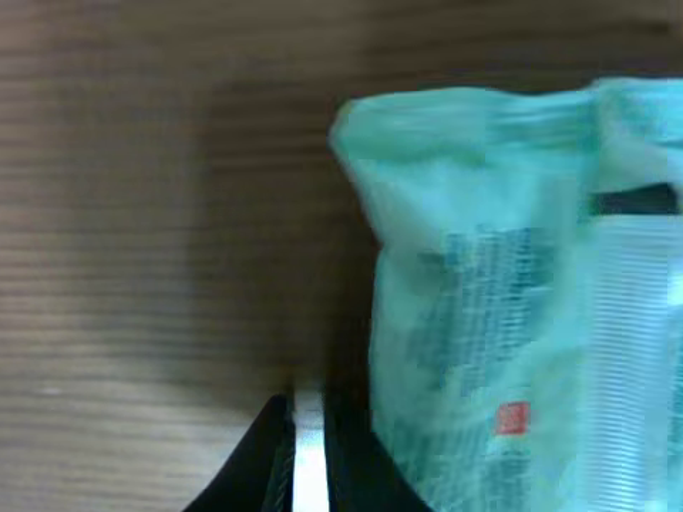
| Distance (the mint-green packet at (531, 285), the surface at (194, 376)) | 67 millimetres |
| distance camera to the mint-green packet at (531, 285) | 75 millimetres |
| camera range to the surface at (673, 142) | 70 millimetres |
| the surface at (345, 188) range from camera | 84 millimetres |
